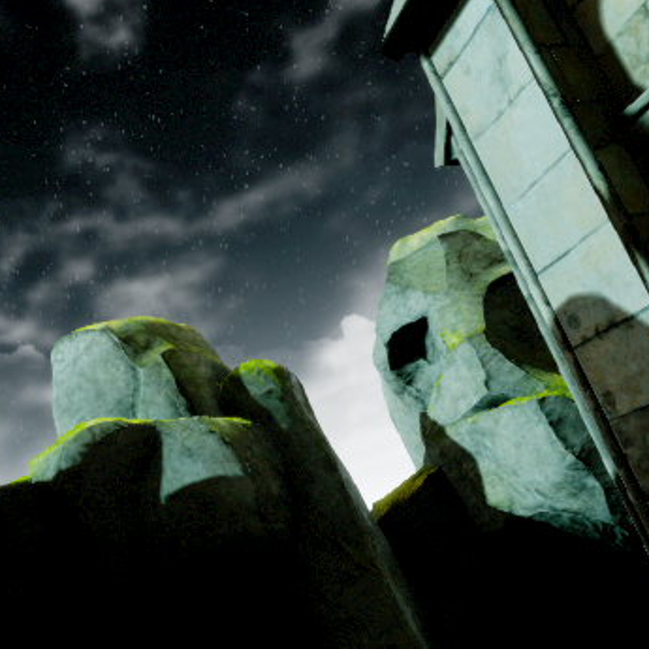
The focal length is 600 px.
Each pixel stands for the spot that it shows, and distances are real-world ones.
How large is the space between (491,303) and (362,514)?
11.5 ft

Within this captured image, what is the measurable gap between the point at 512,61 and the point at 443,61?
675mm

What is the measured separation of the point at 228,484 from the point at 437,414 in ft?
11.1

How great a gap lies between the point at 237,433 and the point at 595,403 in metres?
3.60

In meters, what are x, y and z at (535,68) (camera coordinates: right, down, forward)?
(1.32, -1.56, 4.23)

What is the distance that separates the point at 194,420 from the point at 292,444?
1333 mm

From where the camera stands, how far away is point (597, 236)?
13.2ft

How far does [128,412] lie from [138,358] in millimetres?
714

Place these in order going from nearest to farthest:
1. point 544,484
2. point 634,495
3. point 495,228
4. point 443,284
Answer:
point 634,495 < point 495,228 < point 544,484 < point 443,284

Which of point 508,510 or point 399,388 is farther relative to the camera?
point 399,388

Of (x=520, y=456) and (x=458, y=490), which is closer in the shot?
(x=520, y=456)

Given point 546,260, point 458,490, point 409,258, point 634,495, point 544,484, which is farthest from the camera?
point 409,258

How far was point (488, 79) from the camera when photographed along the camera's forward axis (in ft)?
15.1

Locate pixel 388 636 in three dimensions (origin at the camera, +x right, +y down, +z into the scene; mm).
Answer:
(673, 3259, 5889)

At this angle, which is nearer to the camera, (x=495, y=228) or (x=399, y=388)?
(x=495, y=228)

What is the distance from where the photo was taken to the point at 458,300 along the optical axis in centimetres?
869

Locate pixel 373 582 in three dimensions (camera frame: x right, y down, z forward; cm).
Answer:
(53, 279, 618)

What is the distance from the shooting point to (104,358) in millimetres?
7669

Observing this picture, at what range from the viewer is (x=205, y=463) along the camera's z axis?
6066 millimetres

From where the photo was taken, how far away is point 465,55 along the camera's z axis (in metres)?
4.75

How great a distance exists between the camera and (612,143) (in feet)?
13.5

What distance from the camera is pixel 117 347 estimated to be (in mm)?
7625

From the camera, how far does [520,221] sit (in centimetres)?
450
